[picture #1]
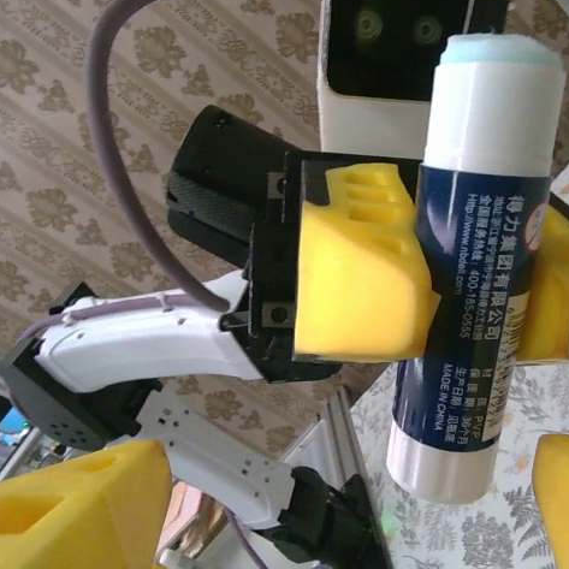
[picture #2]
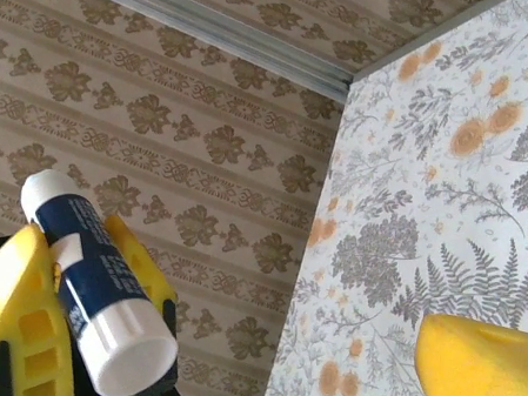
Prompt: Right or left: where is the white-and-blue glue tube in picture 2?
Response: left

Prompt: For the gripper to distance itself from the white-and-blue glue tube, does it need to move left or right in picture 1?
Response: left

